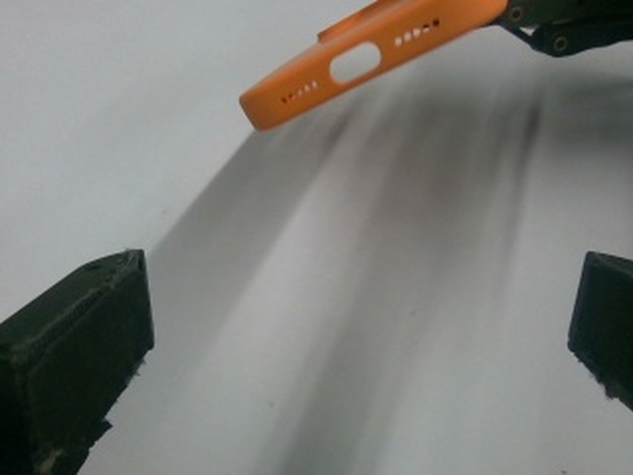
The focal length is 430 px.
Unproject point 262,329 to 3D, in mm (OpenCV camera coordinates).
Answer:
(-22, 38, 177)

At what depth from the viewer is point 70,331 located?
6.3 centimetres

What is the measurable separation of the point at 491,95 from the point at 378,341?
20.5cm

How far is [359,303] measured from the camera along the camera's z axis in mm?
189

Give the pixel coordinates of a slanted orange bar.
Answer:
(368, 54)

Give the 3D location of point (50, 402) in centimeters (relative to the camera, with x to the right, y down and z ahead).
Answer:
(-3.7, 2.3, 5.9)

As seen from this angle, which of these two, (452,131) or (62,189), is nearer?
(62,189)

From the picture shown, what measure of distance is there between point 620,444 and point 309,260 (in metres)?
0.145

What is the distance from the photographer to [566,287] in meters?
0.206

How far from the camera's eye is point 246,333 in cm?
17.5

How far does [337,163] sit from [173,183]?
0.289 feet

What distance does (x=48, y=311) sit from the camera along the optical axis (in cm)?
6.5

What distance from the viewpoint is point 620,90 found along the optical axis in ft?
1.042

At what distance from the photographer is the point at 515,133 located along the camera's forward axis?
27.2 centimetres

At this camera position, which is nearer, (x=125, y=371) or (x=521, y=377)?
(x=125, y=371)

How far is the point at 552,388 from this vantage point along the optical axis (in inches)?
6.92

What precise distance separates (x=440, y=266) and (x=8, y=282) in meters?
0.189

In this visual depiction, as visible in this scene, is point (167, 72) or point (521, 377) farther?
point (167, 72)
